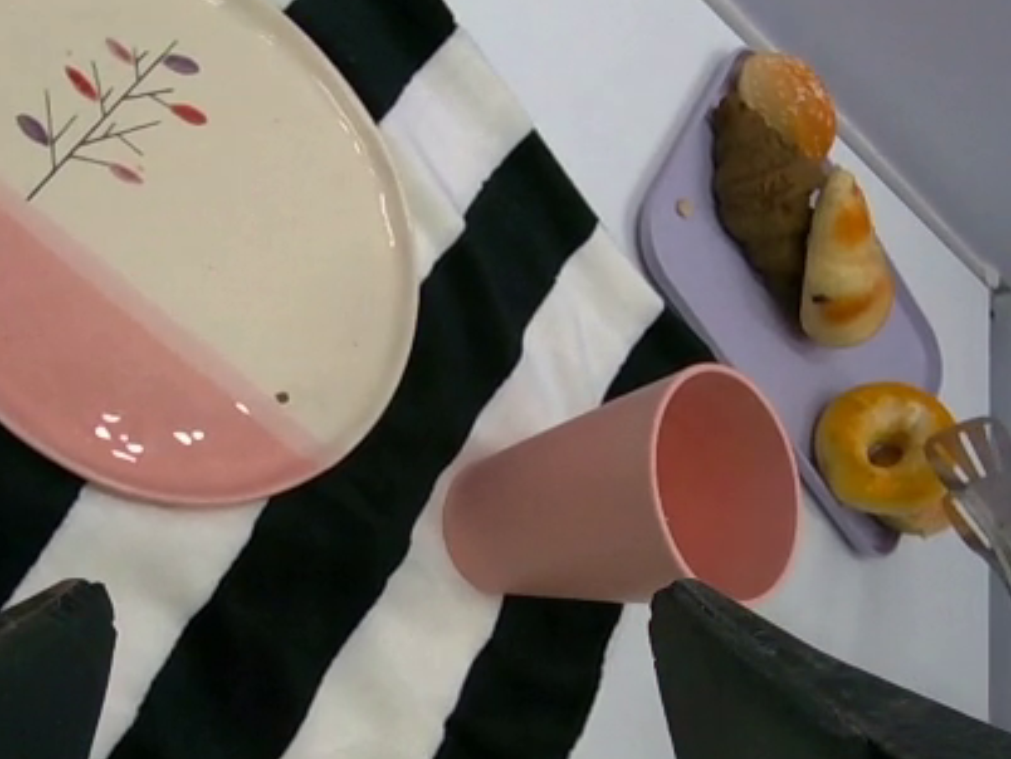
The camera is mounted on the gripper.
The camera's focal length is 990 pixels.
The estimated length of the pink cup is 14 cm.
From the image, the width of the pink cup is estimated at 7 cm.
In the depth comparison of the lilac tray and the pink cup, the closer one is the pink cup.
To grasp the bagel at pixel column 873, row 428, the gripper must open about 7 cm.
Seen from the camera, the pink-and-white plate lies at a depth of 35 cm.
